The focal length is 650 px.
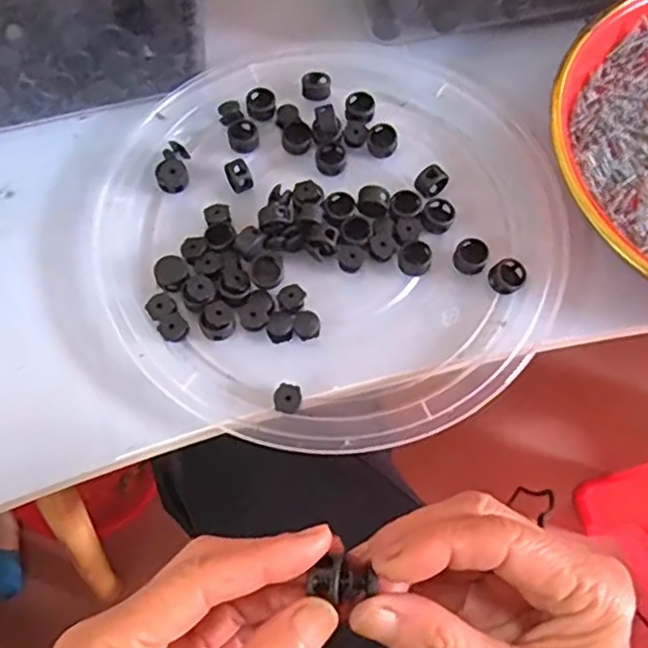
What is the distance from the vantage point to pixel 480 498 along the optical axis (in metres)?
0.23

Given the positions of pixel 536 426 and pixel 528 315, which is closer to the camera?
pixel 528 315

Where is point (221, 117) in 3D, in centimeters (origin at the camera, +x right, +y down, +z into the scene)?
(-5.9, -11.8, 37.4)

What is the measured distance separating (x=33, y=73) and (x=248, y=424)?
0.22 m

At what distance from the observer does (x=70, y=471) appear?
0.30 metres

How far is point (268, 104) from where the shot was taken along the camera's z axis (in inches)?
14.74

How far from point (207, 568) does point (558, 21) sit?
1.254ft

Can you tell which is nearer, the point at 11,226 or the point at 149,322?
the point at 149,322

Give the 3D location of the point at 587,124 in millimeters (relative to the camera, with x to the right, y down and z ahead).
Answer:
(146, -111, 361)

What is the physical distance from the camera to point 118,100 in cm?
37.9

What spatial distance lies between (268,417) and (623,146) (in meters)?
0.24

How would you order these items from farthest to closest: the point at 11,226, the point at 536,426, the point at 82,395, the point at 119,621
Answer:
the point at 536,426 → the point at 11,226 → the point at 82,395 → the point at 119,621

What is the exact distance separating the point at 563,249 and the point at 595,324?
41 millimetres

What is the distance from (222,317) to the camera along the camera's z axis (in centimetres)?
31.2

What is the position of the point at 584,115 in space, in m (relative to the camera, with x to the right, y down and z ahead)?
(0.146, -0.117, 0.364)

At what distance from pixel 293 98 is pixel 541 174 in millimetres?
146

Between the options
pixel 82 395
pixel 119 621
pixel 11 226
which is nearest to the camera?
pixel 119 621

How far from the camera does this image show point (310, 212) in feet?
1.10

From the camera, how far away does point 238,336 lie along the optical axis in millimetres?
326

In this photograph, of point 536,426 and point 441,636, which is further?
point 536,426

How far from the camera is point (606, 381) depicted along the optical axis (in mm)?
1016

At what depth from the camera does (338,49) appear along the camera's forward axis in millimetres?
392

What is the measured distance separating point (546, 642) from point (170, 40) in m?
0.33
